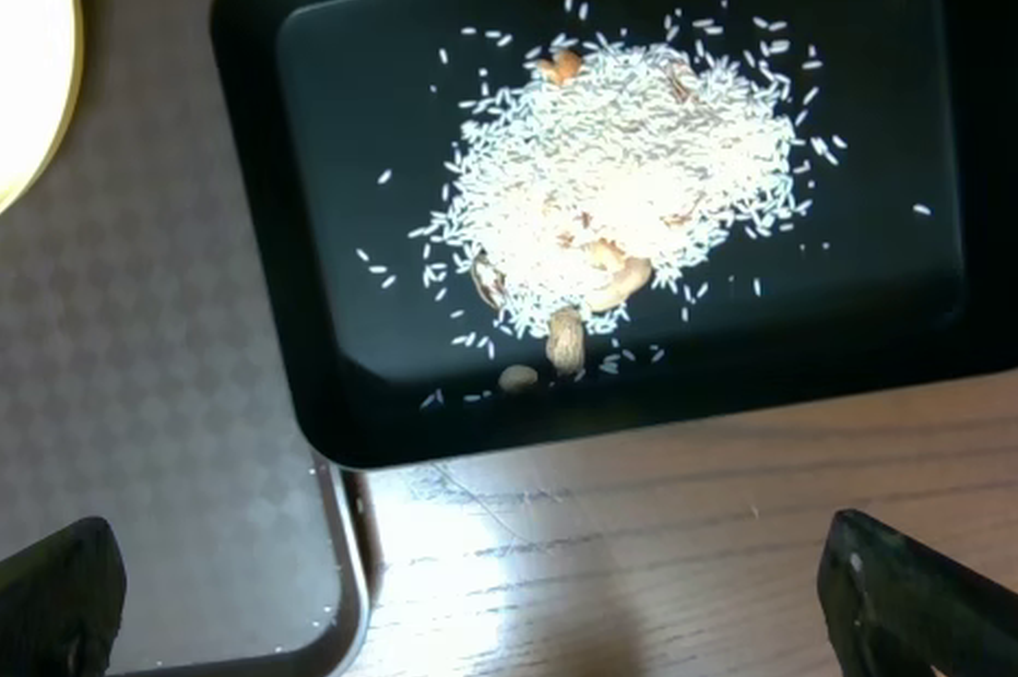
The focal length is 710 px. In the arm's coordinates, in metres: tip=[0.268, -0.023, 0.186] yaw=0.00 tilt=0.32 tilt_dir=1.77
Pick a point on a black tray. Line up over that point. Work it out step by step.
Black tray: at (931, 298)
Going straight down, the gripper lands at: (491, 347)
Offset right in the image ≈ 0.172 m
Offset up in the image ≈ 0.023 m
Image right, in the arm's axes = (cos(yaw), sin(yaw)) = (cos(0.00), sin(0.00)) = (1.000, 0.000)
Image up, in the arm's axes = (-sin(yaw), cos(yaw)) = (0.000, 1.000)
Move = offset right × image right + offset up × image up = 0.172 × (1.000, 0.000) + 0.023 × (0.000, 1.000) = (0.172, 0.023) m
Goal = tip + move = (0.268, -0.023) + (0.172, 0.023) = (0.440, 0.000) m
Distance to move = √(0.172² + 0.023²) = 0.174 m
Lined up before moving (within 0.02 m)? 0.174 ≥ 0.02, so no
